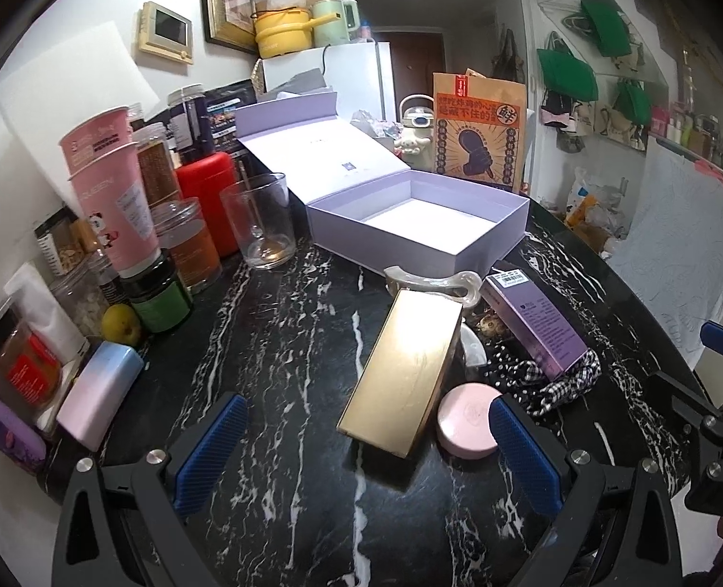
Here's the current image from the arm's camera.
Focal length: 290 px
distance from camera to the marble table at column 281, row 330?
About 27.2 centimetres
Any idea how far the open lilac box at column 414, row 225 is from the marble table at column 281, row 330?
About 24.9 centimetres
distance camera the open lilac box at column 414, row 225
About 41.5 centimetres
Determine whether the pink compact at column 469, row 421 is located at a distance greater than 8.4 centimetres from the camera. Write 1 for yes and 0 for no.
1
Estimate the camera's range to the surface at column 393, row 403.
About 15.3 centimetres
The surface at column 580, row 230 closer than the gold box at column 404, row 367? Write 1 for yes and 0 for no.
0
